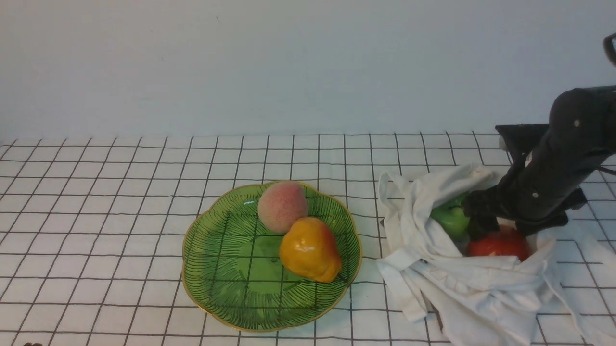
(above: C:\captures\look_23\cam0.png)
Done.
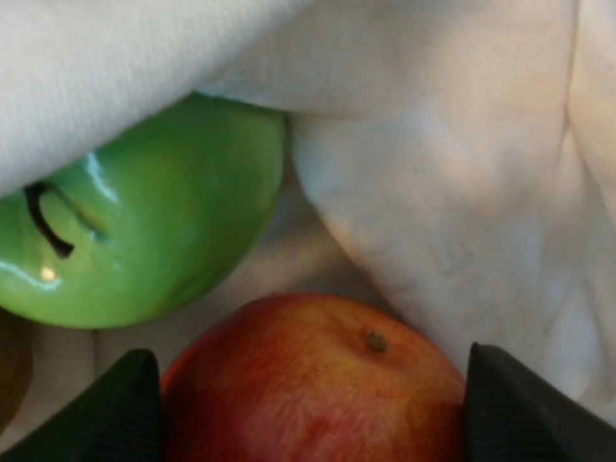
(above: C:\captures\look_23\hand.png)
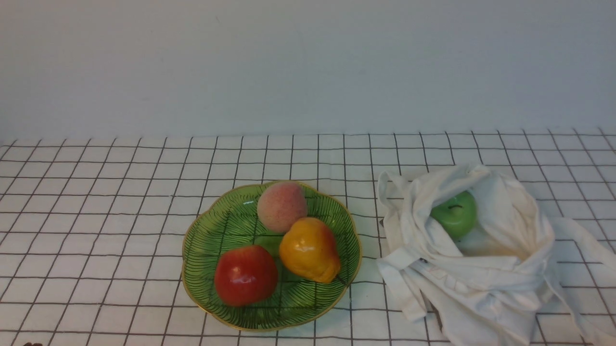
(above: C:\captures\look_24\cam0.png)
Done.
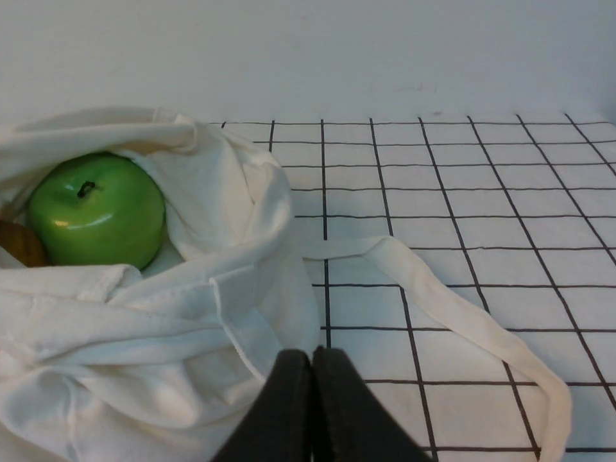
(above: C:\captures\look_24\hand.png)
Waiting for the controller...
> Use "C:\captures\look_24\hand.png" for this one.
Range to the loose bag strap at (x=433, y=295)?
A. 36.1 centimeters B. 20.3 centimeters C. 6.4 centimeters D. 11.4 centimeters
A
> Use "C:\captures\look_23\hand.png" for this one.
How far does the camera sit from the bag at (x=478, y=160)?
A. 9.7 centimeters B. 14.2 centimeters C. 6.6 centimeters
B
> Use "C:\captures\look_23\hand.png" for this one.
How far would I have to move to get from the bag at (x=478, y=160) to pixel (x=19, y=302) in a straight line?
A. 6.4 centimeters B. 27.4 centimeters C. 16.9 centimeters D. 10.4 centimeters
D
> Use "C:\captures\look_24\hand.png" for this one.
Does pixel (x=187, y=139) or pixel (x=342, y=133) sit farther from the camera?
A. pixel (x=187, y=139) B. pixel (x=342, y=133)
B
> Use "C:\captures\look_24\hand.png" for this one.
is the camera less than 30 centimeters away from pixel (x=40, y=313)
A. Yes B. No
A
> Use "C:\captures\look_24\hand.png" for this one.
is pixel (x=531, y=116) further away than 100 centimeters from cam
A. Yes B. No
B
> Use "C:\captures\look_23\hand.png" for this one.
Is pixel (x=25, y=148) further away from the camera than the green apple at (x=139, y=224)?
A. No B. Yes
A
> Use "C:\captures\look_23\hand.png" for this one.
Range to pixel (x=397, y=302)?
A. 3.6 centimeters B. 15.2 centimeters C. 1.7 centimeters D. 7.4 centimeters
B
